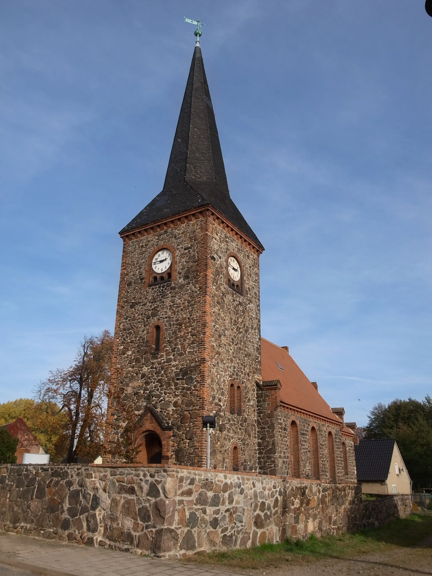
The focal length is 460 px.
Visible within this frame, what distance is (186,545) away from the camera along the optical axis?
944 centimetres

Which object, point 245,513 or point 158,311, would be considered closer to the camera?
point 245,513

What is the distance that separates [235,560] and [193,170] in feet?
60.1

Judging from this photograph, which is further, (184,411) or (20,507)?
(184,411)

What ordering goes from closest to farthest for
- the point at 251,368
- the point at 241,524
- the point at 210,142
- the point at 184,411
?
the point at 241,524 < the point at 184,411 < the point at 251,368 < the point at 210,142

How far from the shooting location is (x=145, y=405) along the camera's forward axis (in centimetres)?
1840

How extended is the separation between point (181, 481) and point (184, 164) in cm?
1771

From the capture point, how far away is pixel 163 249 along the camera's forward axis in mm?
21003

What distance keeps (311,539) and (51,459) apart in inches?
1751

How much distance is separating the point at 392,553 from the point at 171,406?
864 centimetres

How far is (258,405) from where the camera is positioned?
20775mm

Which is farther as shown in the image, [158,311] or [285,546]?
[158,311]

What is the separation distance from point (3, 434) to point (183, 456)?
72.0ft

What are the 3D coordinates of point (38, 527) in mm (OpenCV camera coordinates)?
(-4339, 5854, 11287)

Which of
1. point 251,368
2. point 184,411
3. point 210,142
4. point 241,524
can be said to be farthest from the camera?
point 210,142

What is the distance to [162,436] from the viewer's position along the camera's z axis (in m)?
17.2

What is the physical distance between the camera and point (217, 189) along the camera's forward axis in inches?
911

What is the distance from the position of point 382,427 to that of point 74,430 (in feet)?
150

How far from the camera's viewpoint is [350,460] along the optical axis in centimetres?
3025

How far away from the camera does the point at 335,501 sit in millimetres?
15124

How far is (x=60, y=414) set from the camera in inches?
1641

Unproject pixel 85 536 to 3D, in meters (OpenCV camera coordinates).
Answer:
(-2.90, 5.50, 10.22)

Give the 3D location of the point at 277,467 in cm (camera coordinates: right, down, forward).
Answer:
(259, 755, 1946)
